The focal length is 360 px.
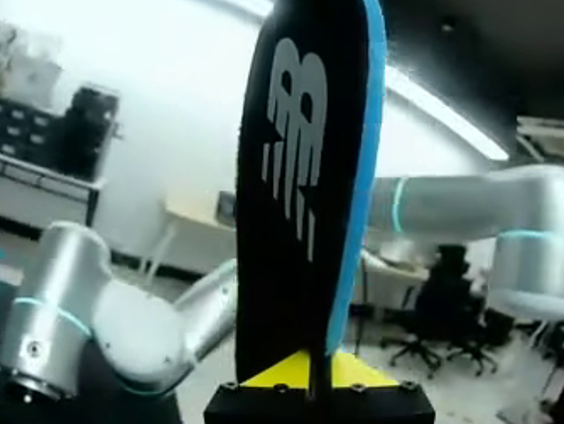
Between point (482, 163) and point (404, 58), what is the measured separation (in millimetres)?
1966

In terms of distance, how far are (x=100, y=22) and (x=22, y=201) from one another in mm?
1600

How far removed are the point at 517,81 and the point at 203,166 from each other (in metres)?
3.55

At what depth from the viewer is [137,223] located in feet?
9.42

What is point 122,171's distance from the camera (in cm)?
272.2

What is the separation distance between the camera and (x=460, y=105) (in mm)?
3586

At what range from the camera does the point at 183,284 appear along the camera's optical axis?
3090 mm

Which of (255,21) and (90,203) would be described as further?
(255,21)

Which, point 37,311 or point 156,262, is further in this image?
point 156,262

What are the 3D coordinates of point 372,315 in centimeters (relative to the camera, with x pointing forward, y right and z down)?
(406.4, 106.5, 124.3)

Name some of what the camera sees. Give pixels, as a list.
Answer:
- insole [303, 173]

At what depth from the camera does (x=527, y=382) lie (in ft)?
10.10

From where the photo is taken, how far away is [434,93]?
3212 mm

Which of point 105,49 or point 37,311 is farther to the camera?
point 105,49

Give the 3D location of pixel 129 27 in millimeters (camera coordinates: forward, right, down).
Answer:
(2471, -1301, -1492)

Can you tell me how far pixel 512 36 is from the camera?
2613 mm

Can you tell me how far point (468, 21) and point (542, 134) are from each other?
1364 millimetres

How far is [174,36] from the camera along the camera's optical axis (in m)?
2.62
